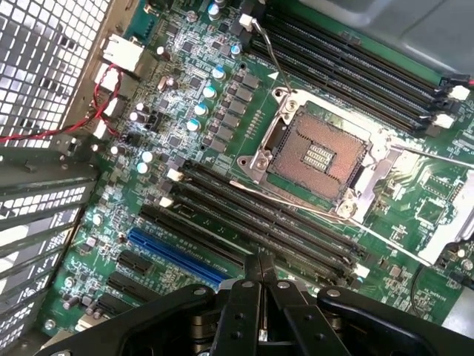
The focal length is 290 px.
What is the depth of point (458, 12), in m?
0.149
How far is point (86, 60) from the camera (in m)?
0.182
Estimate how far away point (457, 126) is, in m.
0.205
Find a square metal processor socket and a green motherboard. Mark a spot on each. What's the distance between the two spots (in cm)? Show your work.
Square metal processor socket: pixel (318, 156), depth ~ 21.3 cm
Green motherboard: pixel (417, 194), depth ~ 21.1 cm
Difference in the image plane ~ 7.7 cm
Depth difference = 21.3 - 21.1 = 0.2 cm
Distance = sqrt(difference in the image plane**2 + depth difference**2) = sqrt(7.7**2 + 0.2**2) = 7.7 cm
